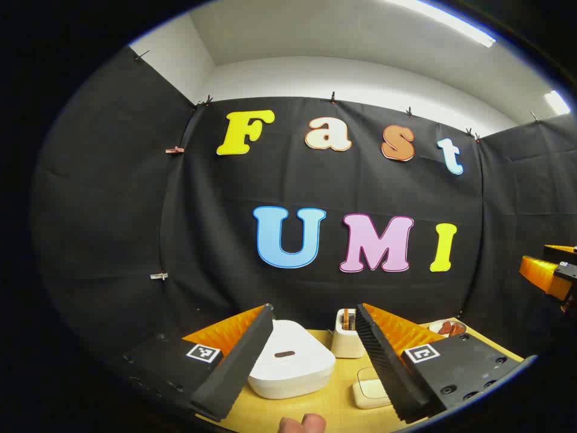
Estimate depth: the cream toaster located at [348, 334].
About 488 mm
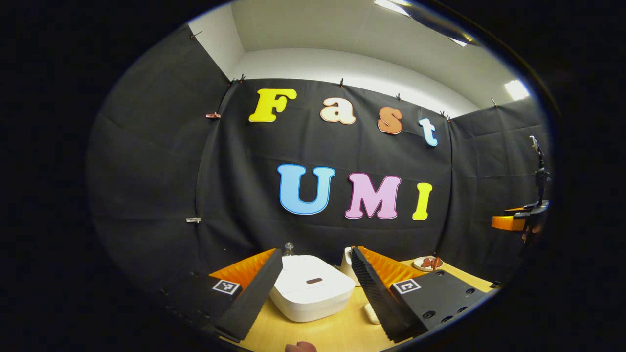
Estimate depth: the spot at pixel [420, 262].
About 673 mm
